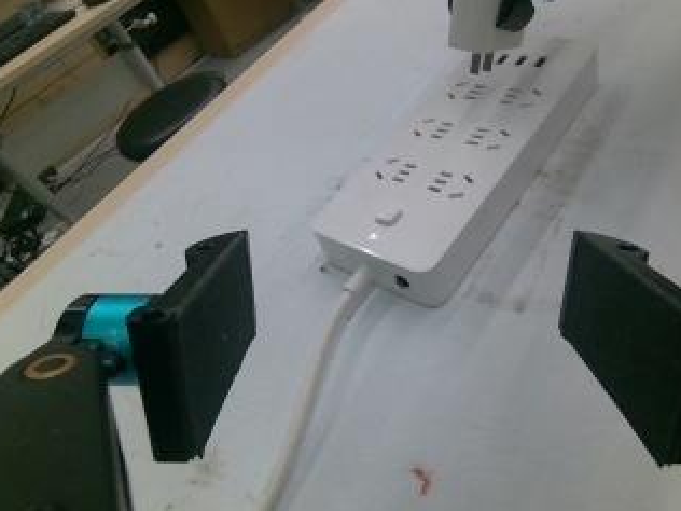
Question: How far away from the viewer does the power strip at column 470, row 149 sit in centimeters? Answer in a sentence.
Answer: The depth is 27.0 centimetres.

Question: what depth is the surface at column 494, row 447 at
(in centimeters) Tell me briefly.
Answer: Depth: 18.8 centimetres.

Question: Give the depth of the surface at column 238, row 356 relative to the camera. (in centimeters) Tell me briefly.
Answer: 9.9 centimetres, roughly.

